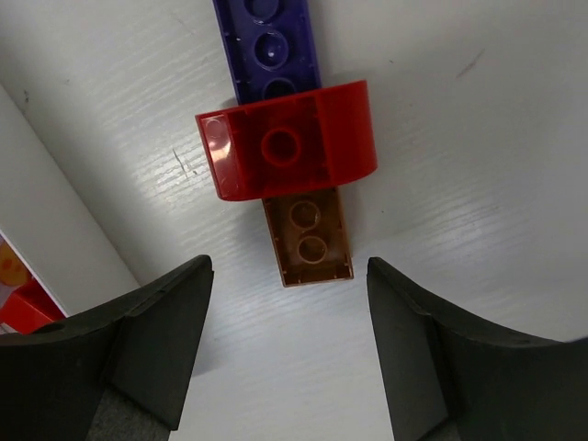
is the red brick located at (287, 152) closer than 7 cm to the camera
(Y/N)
N
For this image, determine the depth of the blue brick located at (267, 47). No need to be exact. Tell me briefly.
13 cm from the camera.
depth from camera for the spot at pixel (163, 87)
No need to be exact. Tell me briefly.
Roughly 15 cm from the viewpoint.
